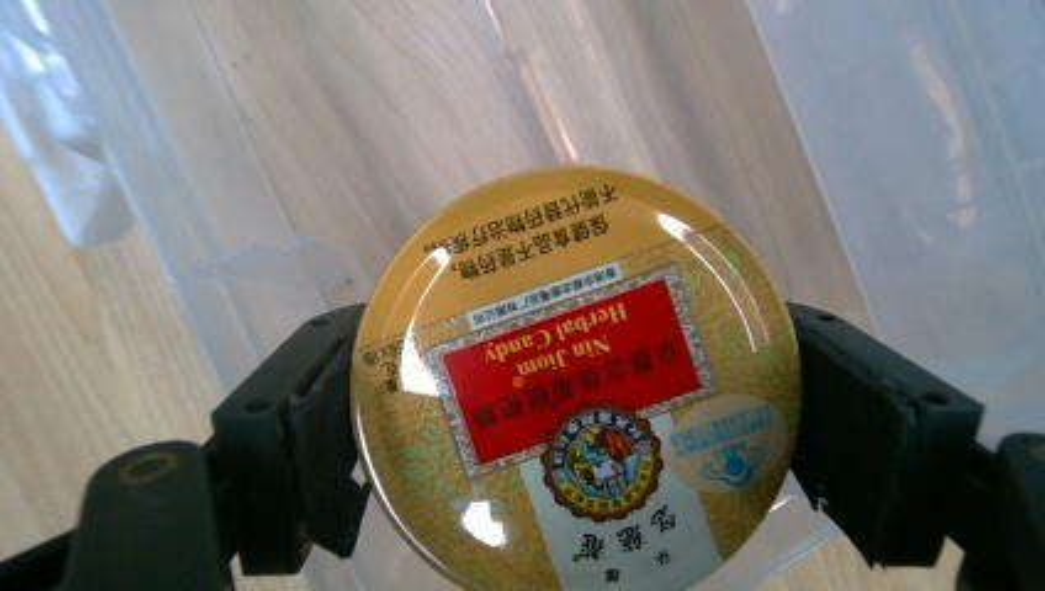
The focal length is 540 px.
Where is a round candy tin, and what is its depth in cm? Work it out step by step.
Position in the image: (575, 363)
Endpoints: (353, 377), (797, 377)
Size in pixels = 797 - 353 = 444 px
True size ≈ 6.6 cm
Distance = focal length · true size / size in pixels = 540 · 6.6 / 444 = 8.0 cm
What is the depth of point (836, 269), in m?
0.229
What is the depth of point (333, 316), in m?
0.091
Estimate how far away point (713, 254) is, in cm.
7.9
